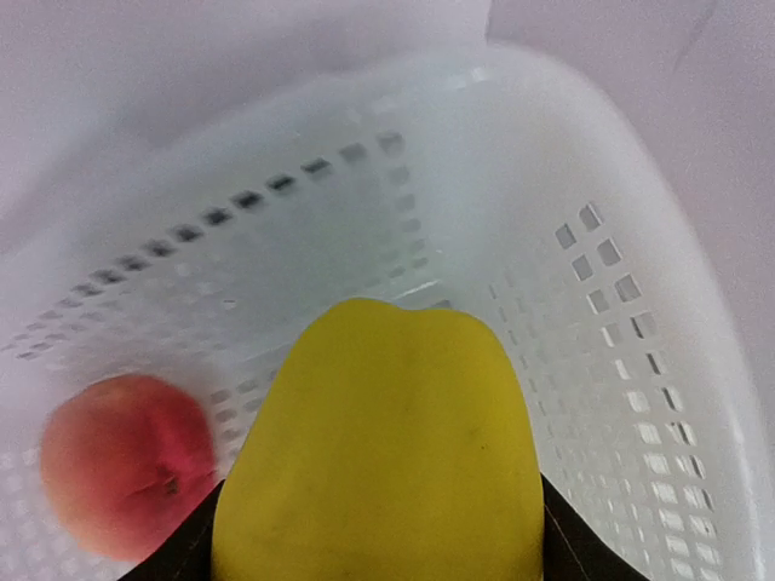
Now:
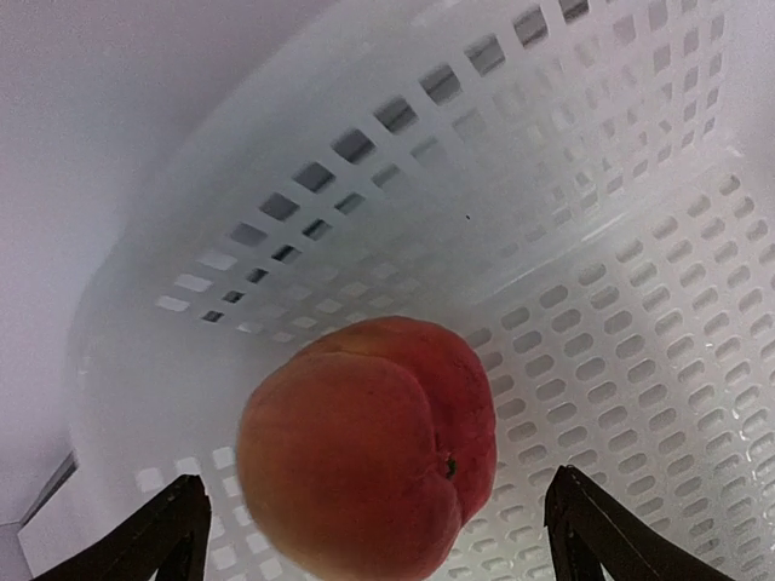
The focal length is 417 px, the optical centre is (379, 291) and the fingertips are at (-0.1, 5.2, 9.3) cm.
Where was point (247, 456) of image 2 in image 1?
[46, 460]
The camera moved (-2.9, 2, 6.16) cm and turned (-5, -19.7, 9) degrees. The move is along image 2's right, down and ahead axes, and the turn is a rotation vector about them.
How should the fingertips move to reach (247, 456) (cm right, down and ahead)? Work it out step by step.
In image 1: (46, 460)
Lens distortion: too large to triangulate
Depth ≈ 9.9 cm
Right of the camera ≈ -3.4 cm
Down from the camera ≈ 4.3 cm
From the fingertips = (right, down, depth) - fingertips = (-3.4, 4.3, 9.9) - (-0.1, 5.2, 9.3) = (-3.3, -0.9, 0.6) cm
Between the fingers? maybe
